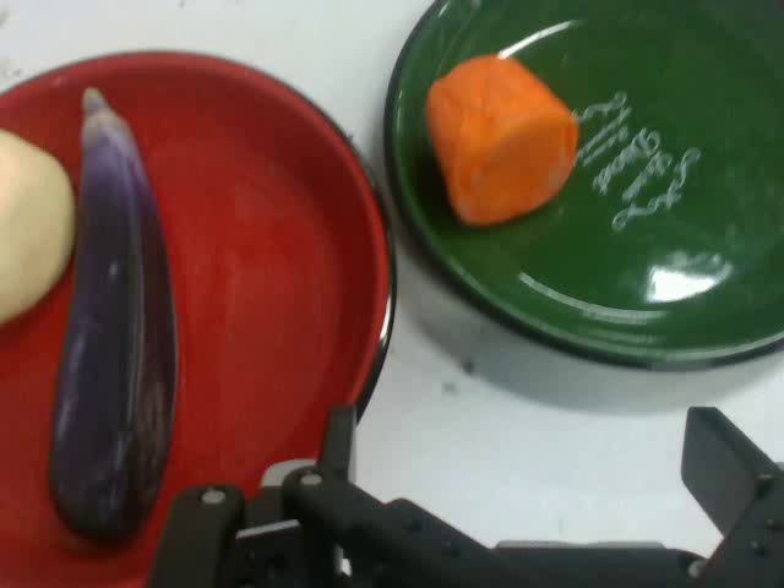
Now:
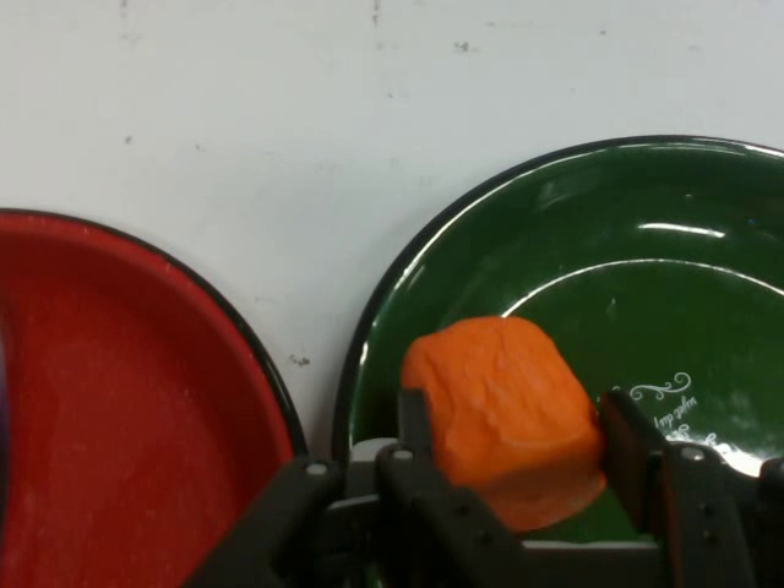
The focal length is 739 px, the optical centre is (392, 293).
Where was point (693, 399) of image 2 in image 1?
[629, 109]
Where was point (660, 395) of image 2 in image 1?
[606, 109]
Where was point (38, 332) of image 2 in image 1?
[155, 139]
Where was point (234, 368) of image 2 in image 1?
[307, 126]
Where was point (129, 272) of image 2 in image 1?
[217, 78]
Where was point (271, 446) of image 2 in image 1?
[344, 167]
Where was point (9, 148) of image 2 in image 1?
[92, 21]
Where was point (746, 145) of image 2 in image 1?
out of view
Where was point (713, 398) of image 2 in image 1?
[643, 104]
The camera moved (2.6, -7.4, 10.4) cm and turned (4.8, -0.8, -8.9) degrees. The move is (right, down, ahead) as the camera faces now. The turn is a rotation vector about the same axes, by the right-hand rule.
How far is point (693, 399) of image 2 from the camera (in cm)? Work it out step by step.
Match in image 1: (629, 109)
Lens distortion: small
With the camera's turn undone = (629, 109) rotated by (-4.8, 0.8, 8.9) degrees = (657, 212)
Disparity in y = 212 - 399 = -187 px
Pixels from centre = 212 - 293 = -81 px
Depth = (focal length * move down - pixels from centre * move ahead) / disparity = (739 * (-7.4) - (-81) * 10.4) / (-187) = (-5468.6 - (-842.4)) / (-187) = -4626.2 / (-187) = 24.7 cm
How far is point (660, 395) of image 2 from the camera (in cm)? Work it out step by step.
Match in image 1: (606, 109)
Lens distortion: small
With the camera's turn undone = (606, 109) rotated by (-4.8, 0.8, 8.9) degrees = (635, 208)
Disparity in y = 208 - 395 = -187 px
Pixels from centre = 208 - 293 = -85 px
Depth = (focal length * move down - pixels from centre * move ahead) / disparity = (739 * (-7.4) - (-85) * 10.4) / (-187) = (-5468.6 - (-884)) / (-187) = -4584.6 / (-187) = 24.5 cm
